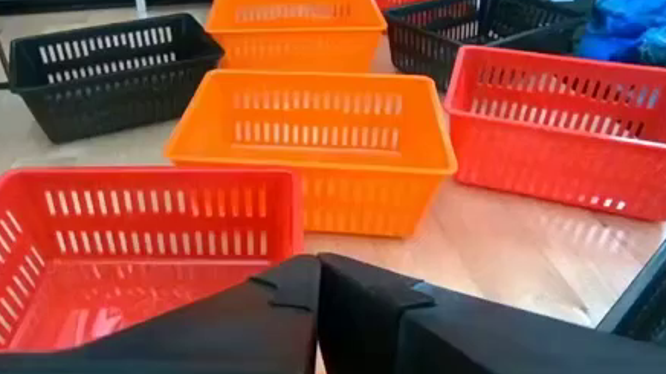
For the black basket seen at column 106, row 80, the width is 14.6 centimetres.
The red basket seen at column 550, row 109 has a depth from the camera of 36.1 centimetres.
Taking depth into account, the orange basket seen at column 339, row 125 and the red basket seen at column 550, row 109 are 15.6 centimetres apart.
